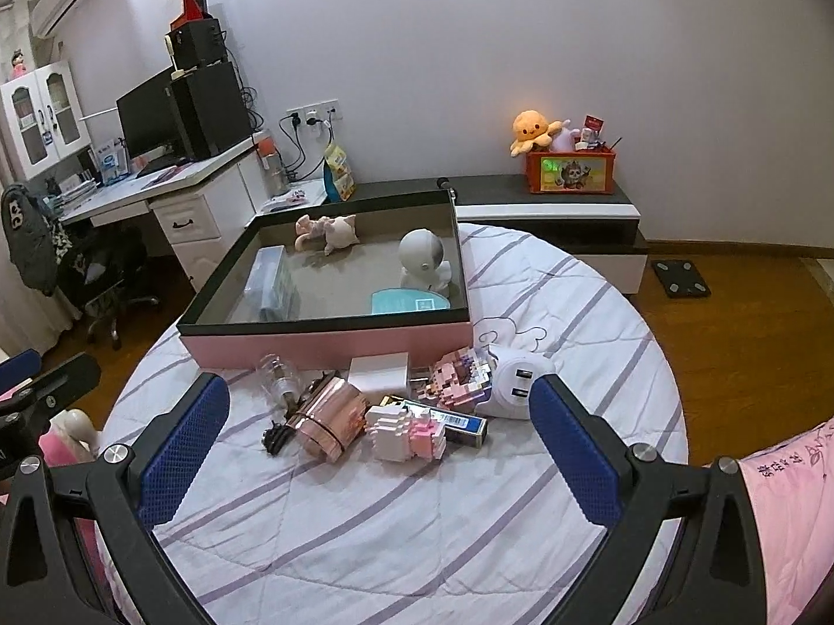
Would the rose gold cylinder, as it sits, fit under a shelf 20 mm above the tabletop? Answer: no
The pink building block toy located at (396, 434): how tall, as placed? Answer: about 34 mm
